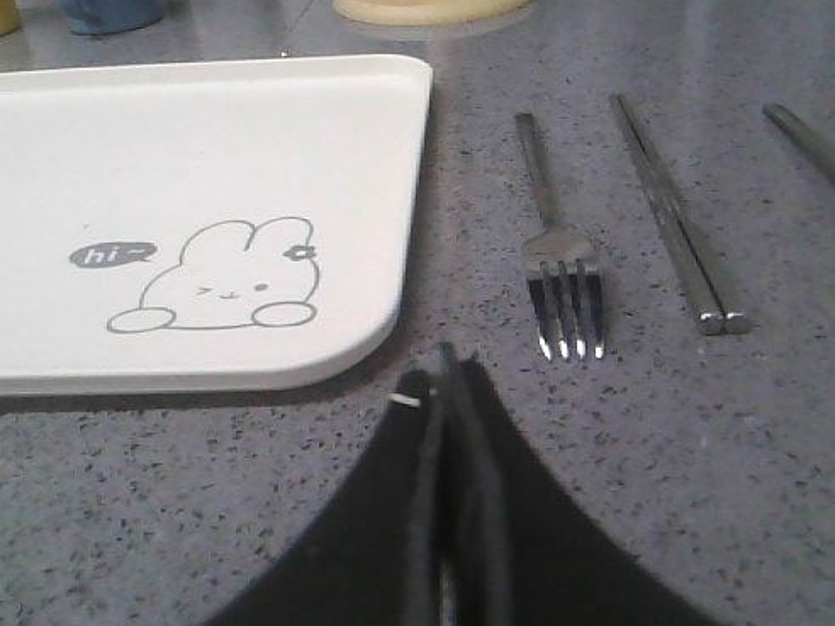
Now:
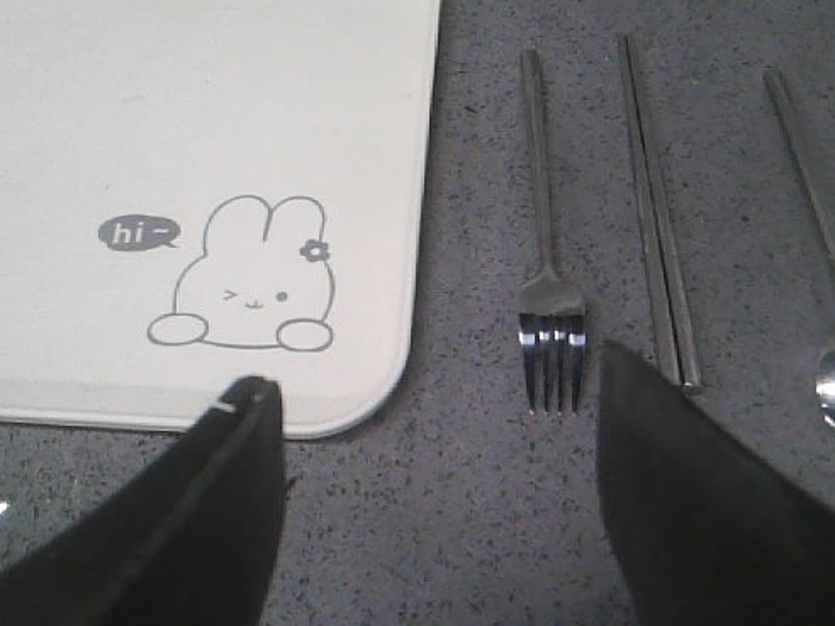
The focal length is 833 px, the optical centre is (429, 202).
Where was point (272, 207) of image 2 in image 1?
[257, 226]
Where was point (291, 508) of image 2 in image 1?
[255, 464]
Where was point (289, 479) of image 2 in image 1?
[255, 438]
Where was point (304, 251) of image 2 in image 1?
[288, 254]
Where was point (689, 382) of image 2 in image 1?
[733, 314]
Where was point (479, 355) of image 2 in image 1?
[483, 320]
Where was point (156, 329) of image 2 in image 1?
[117, 322]
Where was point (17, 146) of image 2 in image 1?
[1, 206]
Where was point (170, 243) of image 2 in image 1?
[144, 259]
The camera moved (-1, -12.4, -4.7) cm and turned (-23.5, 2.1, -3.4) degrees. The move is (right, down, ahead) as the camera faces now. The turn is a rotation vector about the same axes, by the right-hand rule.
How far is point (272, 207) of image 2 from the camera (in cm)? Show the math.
Match in image 1: (257, 226)
Lens distortion: small
Corrected for the turn = (257, 226) rotated by (23.5, -2.1, 3.4) degrees = (219, -146)
Disparity in y = -146 - 207 = -353 px
Pixels from centre = -146 - 202 = -348 px
Depth = (focal length * move down - pixels from centre * move ahead) / disparity = (833 * (-12.4) - (-348) * (-4.7)) / (-353) = (-10329.2 - 1635.6) / (-353) = -11964.8 / (-353) = 33.9 cm
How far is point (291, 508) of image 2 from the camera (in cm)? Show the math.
Match in image 1: (255, 464)
Lens distortion: small
Corrected for the turn = (255, 464) rotated by (23.5, -2.1, 3.4) degrees = (225, 103)
Disparity in y = 103 - 508 = -405 px
Pixels from centre = 103 - 202 = -99 px
Depth = (focal length * move down - pixels from centre * move ahead) / disparity = (833 * (-12.4) - (-99) * (-4.7)) / (-405) = (-10329.2 - 465.3) / (-405) = -10794.5 / (-405) = 26.7 cm
